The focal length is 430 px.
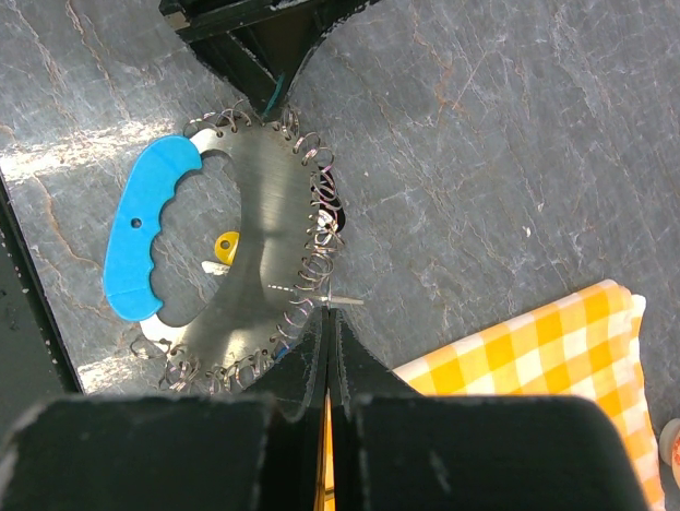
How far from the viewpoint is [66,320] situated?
247mm

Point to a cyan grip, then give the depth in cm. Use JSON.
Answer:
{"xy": [151, 226], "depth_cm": 26.0}

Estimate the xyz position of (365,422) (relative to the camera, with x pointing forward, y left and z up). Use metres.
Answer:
(0.035, -0.002, -0.014)

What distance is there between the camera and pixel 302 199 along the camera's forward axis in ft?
0.964

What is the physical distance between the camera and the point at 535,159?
0.364 metres

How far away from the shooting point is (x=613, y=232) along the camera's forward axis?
39.8cm

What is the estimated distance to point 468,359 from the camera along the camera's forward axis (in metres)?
0.333

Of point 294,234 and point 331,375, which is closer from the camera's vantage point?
point 331,375

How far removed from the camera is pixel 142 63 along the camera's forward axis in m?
0.259

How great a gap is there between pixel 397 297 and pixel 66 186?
0.229 meters

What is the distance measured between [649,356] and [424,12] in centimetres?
38.6

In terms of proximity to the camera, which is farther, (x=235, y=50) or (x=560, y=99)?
(x=560, y=99)

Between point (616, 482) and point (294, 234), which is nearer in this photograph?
point (616, 482)

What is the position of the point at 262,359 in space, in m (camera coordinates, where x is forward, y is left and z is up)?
(0.287, 0.052, -0.070)

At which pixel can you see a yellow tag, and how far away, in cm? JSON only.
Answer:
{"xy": [225, 247], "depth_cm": 27.9}

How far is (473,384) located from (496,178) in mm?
168

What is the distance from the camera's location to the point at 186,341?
27.0 centimetres

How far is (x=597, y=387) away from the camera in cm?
38.8

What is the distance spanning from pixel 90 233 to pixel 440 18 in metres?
0.294
